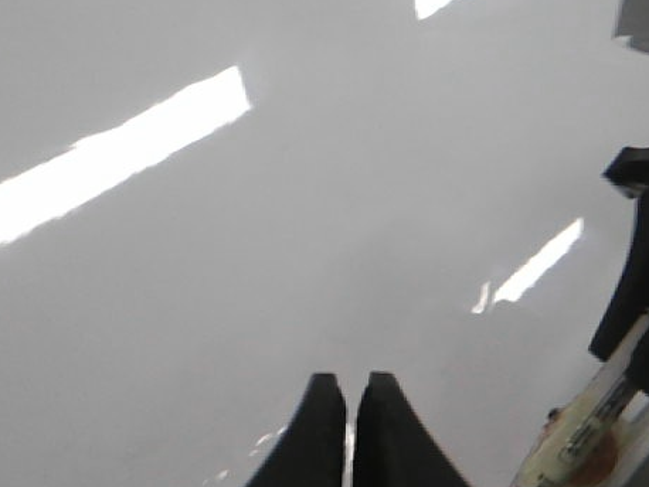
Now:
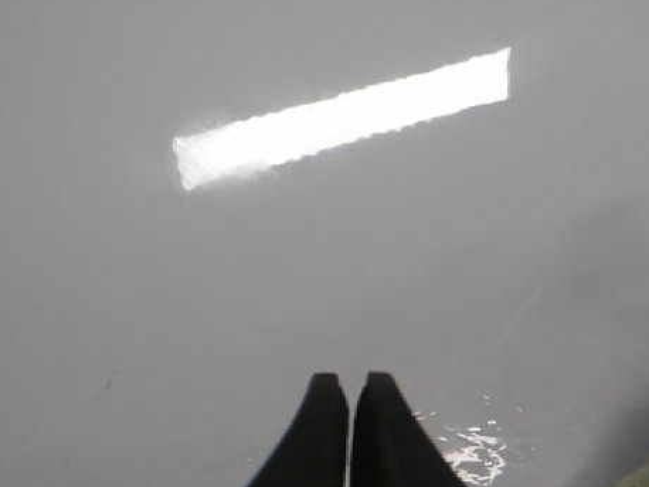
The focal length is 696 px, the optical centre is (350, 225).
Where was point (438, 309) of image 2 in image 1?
[137, 344]
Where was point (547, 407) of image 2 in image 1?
[265, 401]
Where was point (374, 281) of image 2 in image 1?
[61, 338]
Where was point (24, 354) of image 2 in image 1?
out of view
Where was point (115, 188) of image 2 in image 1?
out of view
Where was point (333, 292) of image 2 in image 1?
[17, 363]
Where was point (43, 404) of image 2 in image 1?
out of view
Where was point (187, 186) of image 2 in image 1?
out of view
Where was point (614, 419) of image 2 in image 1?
hidden
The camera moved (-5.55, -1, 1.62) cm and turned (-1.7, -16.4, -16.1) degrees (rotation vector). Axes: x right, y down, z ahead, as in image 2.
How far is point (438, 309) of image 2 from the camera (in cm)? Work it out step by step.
In image 1: (137, 344)
Lens distortion: small
Without the rotation = (137, 344) rotated by (1.7, 16.4, 16.1) degrees = (320, 284)
Shift in x = 320 - 438 = -118 px
Pixels from centre = 320 - 350 = -30 px
Depth = (focal length * move right - pixels from centre * move ahead) / shift = (696 * (-5.55) - (-30) * 1.62) / (-118) = (-3862.8 - (-48.6)) / (-118) = -3814.2 / (-118) = 32.3 cm
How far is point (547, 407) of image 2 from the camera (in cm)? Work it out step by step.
In image 1: (265, 401)
Lens distortion: small
Without the rotation = (265, 401) rotated by (1.7, 16.4, 16.1) degrees = (420, 376)
Shift in x = 420 - 547 = -127 px
Pixels from centre = 420 - 350 = 70 px
Depth = (focal length * move right - pixels from centre * move ahead) / shift = (696 * (-5.55) - 70 * 1.62) / (-127) = (-3862.8 - 113.4) / (-127) = -3976.2 / (-127) = 31.3 cm
